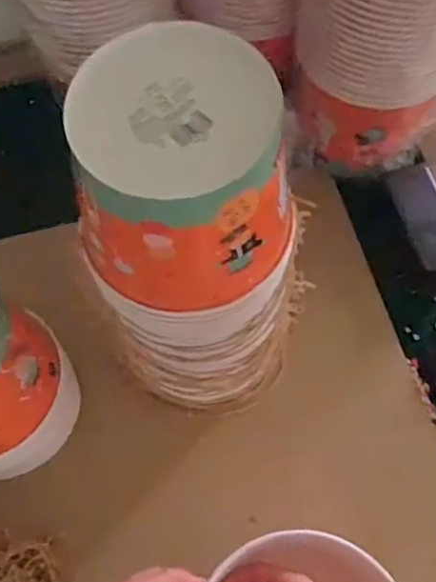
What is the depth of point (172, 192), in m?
0.461
